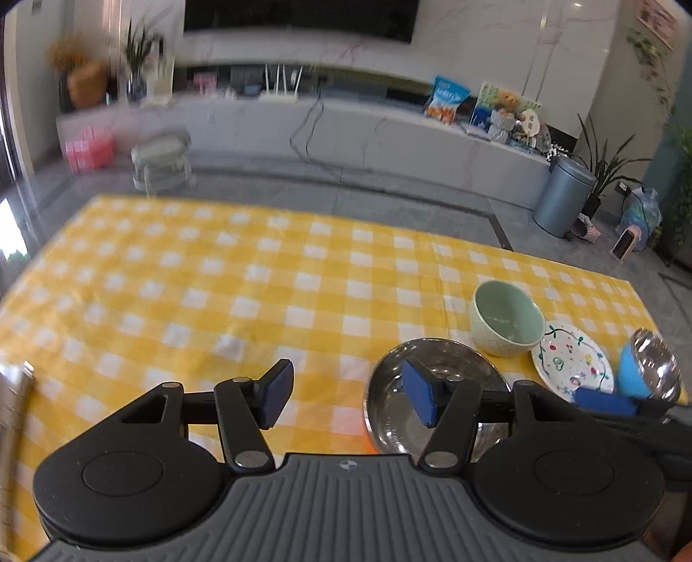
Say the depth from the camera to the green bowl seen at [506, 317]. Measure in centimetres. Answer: 37.4
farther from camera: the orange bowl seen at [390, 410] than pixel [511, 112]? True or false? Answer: false
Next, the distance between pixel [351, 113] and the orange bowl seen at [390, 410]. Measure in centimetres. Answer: 150.8
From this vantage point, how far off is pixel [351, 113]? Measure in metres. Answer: 1.411
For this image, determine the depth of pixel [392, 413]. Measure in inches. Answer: 9.4
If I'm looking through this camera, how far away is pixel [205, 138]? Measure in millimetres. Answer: 1506
